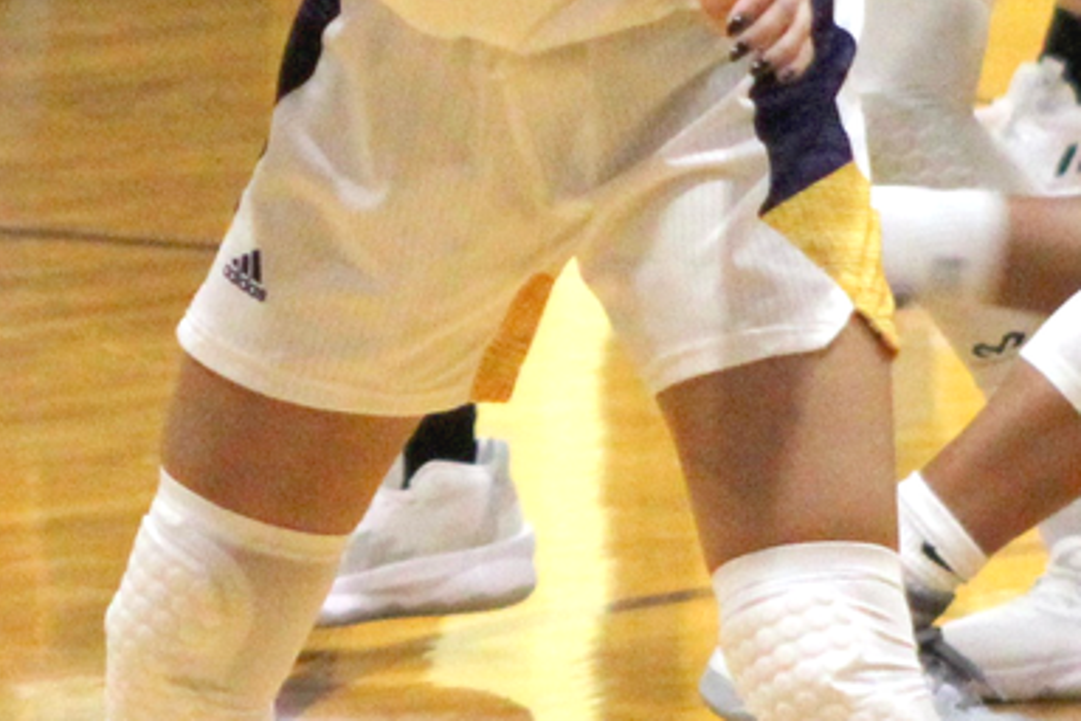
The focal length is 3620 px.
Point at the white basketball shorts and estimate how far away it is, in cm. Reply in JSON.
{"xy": [525, 192], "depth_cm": 269.4}
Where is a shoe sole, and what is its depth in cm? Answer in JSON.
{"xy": [437, 584], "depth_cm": 351.4}
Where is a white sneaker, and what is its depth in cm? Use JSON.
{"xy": [437, 544], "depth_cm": 353.9}
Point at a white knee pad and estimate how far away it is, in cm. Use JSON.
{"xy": [927, 77], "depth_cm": 347.5}
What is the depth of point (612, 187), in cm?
268.1
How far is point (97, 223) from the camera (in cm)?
463.4
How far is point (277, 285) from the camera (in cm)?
277.6
